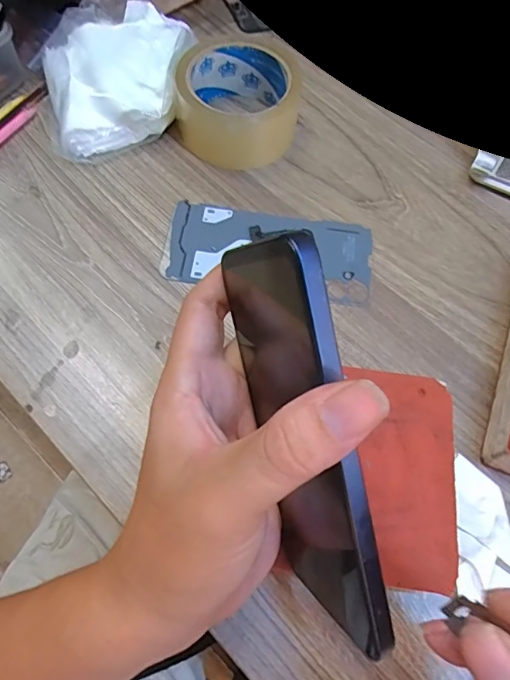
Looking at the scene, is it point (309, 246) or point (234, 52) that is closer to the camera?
point (309, 246)

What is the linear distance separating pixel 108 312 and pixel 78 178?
0.124 metres

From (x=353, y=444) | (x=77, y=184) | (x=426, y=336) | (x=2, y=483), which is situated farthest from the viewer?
(x=2, y=483)

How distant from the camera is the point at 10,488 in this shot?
98.1 cm

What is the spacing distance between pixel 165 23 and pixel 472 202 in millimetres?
297

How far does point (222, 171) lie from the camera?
0.395 m

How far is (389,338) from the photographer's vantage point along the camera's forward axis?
342 mm

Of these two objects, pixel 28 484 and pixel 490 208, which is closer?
pixel 490 208

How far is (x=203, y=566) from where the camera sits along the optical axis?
0.546 feet

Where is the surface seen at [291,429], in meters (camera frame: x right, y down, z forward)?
(0.011, 0.028, 0.150)

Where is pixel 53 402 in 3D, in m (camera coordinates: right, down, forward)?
(-0.129, 0.040, 0.309)

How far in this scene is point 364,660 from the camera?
0.261 metres

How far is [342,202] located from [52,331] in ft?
0.791

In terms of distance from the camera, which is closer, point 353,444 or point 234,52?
point 353,444

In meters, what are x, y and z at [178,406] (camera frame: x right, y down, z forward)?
(-0.031, 0.027, 0.195)

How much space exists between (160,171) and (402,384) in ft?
0.830

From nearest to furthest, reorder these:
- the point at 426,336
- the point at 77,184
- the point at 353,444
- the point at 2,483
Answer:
the point at 353,444
the point at 426,336
the point at 77,184
the point at 2,483

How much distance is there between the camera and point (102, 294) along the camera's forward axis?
1.125 ft

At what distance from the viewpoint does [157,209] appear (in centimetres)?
37.6

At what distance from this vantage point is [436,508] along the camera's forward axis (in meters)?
0.258

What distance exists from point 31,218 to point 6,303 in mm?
72

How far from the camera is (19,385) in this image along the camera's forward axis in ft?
1.022

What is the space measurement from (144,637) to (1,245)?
0.950 ft
